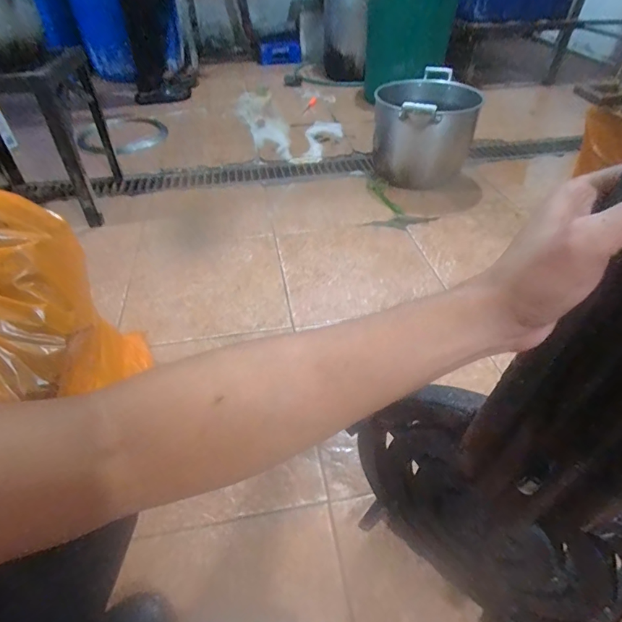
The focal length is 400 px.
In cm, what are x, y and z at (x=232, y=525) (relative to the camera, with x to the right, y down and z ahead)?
(-12.1, 33.1, 62.2)

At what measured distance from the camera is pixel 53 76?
1.121 metres

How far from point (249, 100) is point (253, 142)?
1.737 ft

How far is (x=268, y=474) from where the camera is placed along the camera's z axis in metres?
0.671

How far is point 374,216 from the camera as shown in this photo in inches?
50.73

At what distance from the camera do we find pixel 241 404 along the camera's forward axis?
23.1cm

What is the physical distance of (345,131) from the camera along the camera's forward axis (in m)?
1.861

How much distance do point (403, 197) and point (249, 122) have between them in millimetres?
941

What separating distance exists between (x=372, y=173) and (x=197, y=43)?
1.690 meters

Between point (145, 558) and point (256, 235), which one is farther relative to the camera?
point (256, 235)

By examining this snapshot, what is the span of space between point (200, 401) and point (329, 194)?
1.272 m

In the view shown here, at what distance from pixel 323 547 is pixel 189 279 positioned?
2.303 feet

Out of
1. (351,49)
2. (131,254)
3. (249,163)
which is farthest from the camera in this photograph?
(351,49)

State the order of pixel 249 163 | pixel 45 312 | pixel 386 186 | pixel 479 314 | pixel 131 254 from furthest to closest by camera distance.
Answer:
pixel 249 163 > pixel 386 186 > pixel 131 254 > pixel 45 312 > pixel 479 314

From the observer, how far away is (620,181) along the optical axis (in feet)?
0.702

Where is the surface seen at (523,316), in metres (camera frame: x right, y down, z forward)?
(0.112, 0.003, 0.213)

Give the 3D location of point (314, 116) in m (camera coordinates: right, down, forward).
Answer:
(0.020, -0.974, 2.015)

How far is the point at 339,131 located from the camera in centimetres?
183.4

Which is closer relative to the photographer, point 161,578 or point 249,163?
point 161,578

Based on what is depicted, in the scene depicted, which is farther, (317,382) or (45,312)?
(45,312)

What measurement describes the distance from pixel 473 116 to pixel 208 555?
134.9 cm

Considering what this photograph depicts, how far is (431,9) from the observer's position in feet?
5.877

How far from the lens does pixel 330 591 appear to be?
0.549m
